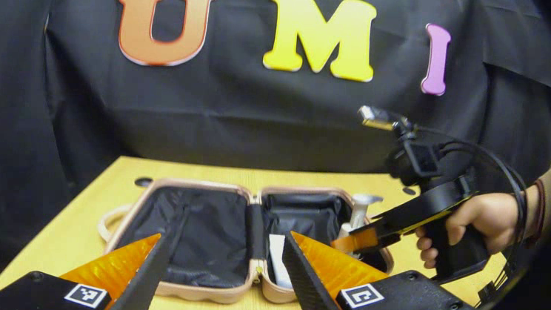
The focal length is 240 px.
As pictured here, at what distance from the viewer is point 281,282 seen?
29.1 centimetres

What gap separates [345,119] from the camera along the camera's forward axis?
0.687 metres

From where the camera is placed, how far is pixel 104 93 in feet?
1.760

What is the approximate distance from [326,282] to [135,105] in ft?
2.237

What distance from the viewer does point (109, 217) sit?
35.4 centimetres

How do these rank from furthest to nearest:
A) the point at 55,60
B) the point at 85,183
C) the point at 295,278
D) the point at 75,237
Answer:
the point at 85,183 > the point at 55,60 > the point at 75,237 > the point at 295,278

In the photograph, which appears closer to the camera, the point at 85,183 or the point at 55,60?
the point at 55,60

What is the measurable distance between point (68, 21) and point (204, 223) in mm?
765

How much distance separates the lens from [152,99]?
57.9 cm

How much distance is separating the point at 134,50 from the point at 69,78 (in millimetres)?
242

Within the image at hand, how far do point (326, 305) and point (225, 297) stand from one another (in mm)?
253

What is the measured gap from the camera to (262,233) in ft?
1.165

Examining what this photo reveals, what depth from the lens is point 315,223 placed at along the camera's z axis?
1.591 ft

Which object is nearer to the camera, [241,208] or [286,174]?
[241,208]

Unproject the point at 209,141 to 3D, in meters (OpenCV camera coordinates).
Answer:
(-0.189, -0.044, 0.661)

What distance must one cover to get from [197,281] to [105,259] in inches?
8.79

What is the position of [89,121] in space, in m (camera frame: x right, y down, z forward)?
(-0.583, -0.111, 0.565)

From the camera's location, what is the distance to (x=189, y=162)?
0.682 metres

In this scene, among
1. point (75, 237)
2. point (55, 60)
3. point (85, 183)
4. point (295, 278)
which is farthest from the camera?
point (85, 183)

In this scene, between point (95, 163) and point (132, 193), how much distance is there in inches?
12.75

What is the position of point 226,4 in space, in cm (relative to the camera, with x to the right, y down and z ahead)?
(-11.3, -46.5, 51.1)

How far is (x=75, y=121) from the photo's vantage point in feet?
1.773
